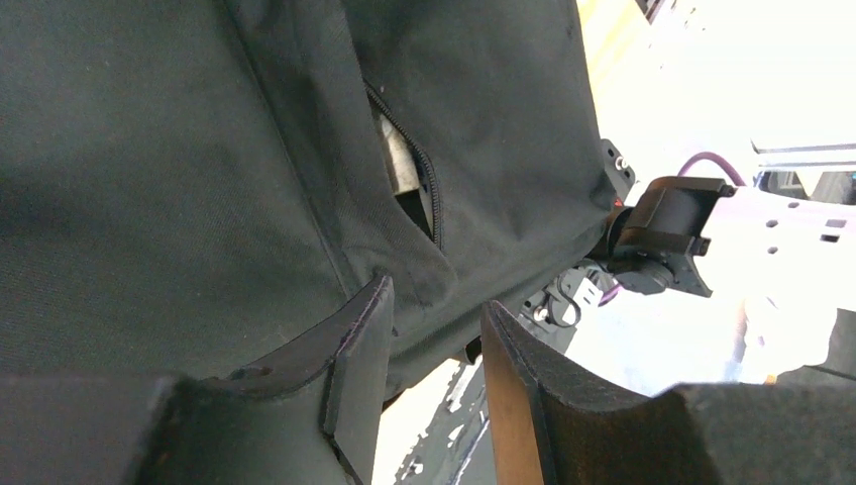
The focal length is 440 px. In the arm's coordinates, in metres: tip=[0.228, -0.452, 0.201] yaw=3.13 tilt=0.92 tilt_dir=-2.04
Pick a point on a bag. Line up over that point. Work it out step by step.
Bag: at (203, 216)
Where the gripper would land: (354, 271)
Gap right in the image ~ -0.067 m
Gap up in the image ~ 0.026 m
Image right, in the arm's axes = (cos(yaw), sin(yaw)) = (cos(3.13), sin(3.13)) = (-1.000, 0.012)
Image up, in the arm's axes = (-sin(yaw), cos(yaw)) = (-0.012, -1.000)
Move = gap right * image right + gap up * image up = -0.067 * (-1.000, 0.012) + 0.026 * (-0.012, -1.000) = (0.067, -0.027) m
Goal = tip + move = (0.228, -0.452) + (0.067, -0.027) = (0.295, -0.479) m
Length of the move = sqrt(0.067**2 + (-0.027)**2) = 0.072 m
Already lined up (within 0.02 m)? 0.072 >= 0.02, so no
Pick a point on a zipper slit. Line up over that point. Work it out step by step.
Zipper slit: at (423, 161)
Where the gripper would land: (354, 271)
Gap right in the image ~ 0.029 m
Gap up in the image ~ 0.055 m
Image right, in the arm's axes = (cos(yaw), sin(yaw)) = (cos(3.13), sin(3.13)) = (-1.000, 0.012)
Image up, in the arm's axes = (-sin(yaw), cos(yaw)) = (-0.012, -1.000)
Move = gap right * image right + gap up * image up = 0.029 * (-1.000, 0.012) + 0.055 * (-0.012, -1.000) = (-0.030, -0.055) m
Goal = tip + move = (0.228, -0.452) + (-0.030, -0.055) = (0.198, -0.507) m
Length of the move = sqrt((-0.030)**2 + (-0.055)**2) = 0.063 m
Already lined up (within 0.02 m)? 0.063 >= 0.02, so no
